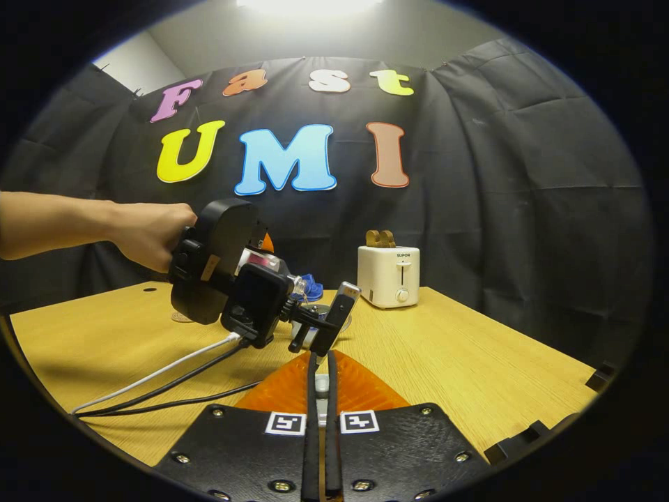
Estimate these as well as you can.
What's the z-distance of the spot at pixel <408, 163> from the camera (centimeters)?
It's roughly 75 centimeters from the lens.

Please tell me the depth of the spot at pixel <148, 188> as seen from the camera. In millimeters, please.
It's roughly 631 millimeters from the lens.

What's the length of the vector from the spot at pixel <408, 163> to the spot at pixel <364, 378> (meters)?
Just about 0.83 meters.

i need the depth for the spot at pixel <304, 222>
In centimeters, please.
I'd estimate 72 centimeters.

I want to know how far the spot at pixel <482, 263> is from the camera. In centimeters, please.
Depth: 63 centimeters.

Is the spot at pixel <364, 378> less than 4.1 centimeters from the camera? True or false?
false

